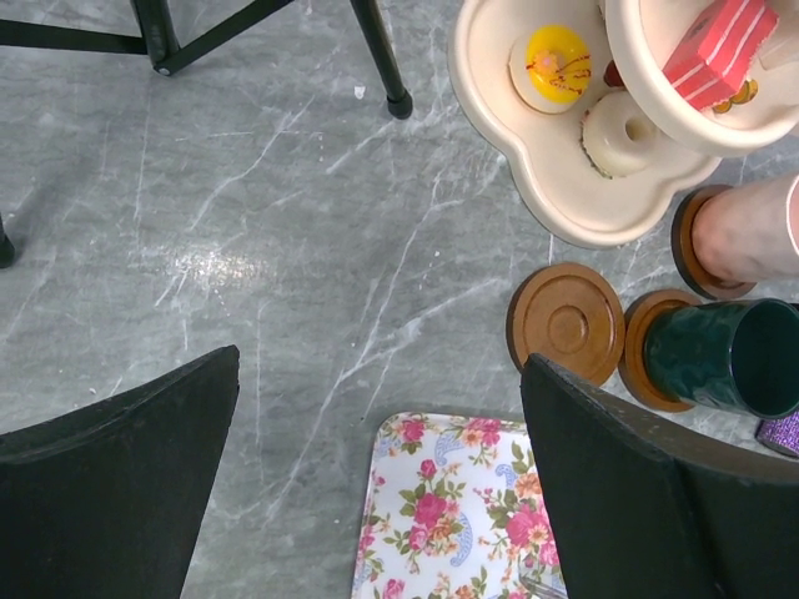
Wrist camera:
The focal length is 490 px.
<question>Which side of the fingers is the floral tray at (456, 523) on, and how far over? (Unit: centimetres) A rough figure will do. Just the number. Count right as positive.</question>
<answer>+5</answer>
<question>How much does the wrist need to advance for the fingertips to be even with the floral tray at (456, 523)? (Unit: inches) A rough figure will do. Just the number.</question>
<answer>1</answer>
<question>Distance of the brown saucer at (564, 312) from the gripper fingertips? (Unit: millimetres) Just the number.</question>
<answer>294</answer>
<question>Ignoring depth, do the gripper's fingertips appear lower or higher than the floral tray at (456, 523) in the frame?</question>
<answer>higher</answer>
